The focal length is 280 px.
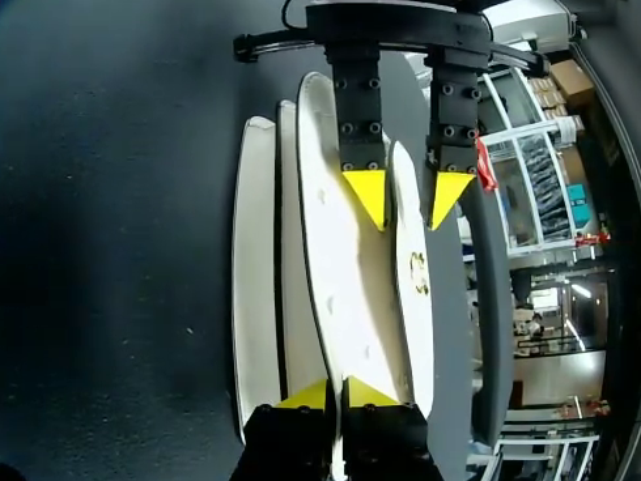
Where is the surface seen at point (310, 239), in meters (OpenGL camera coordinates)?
(-0.004, 0.000, -0.109)

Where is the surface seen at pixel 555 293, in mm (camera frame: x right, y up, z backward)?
(4246, -810, -3614)

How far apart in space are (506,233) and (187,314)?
2930 millimetres

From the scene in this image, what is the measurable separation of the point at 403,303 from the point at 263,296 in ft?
0.25

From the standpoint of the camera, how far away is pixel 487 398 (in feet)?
2.62

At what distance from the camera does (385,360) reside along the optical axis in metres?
0.14

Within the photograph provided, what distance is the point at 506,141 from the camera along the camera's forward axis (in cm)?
232.1

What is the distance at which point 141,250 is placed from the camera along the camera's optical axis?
10.4 cm

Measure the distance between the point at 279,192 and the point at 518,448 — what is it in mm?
3427

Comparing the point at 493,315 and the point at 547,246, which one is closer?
the point at 493,315

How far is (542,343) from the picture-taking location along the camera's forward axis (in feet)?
11.22

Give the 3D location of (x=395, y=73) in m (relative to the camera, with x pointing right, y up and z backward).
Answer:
(0.133, 0.317, -0.437)

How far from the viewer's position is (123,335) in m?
0.09

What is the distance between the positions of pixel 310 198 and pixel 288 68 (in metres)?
0.16

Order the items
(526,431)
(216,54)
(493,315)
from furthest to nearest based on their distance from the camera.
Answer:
(526,431), (493,315), (216,54)

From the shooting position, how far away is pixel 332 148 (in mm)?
141

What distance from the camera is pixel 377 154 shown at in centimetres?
12.4

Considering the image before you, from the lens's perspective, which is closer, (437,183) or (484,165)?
(437,183)

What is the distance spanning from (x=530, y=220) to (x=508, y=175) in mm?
573

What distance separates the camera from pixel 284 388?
0.13 m

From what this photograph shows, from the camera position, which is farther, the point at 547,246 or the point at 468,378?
the point at 547,246

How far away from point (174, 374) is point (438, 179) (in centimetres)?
15.5

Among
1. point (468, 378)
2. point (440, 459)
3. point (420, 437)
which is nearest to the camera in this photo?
point (420, 437)
